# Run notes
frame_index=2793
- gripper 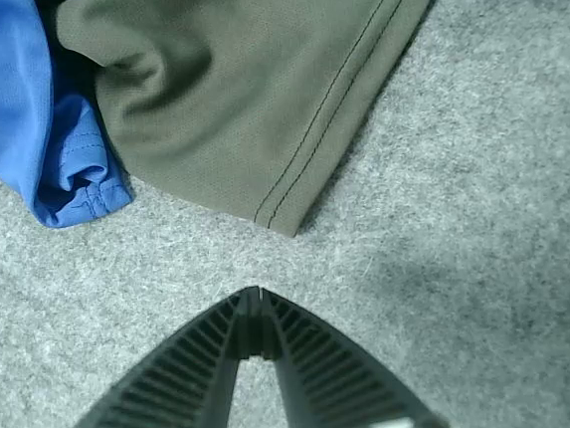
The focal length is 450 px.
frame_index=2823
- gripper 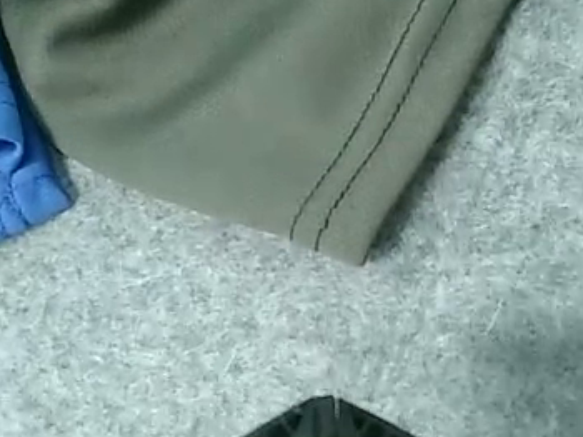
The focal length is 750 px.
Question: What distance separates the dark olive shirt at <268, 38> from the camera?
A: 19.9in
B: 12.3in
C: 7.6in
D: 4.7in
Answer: C

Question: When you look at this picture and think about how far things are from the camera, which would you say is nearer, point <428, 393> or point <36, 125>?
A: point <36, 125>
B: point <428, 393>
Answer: B

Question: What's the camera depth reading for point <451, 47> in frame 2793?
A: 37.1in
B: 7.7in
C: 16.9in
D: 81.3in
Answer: B

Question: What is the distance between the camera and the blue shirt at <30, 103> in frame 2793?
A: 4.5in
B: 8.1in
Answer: B

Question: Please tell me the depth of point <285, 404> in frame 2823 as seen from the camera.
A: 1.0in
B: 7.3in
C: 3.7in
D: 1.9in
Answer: B

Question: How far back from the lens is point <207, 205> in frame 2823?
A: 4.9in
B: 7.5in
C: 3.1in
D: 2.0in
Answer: B

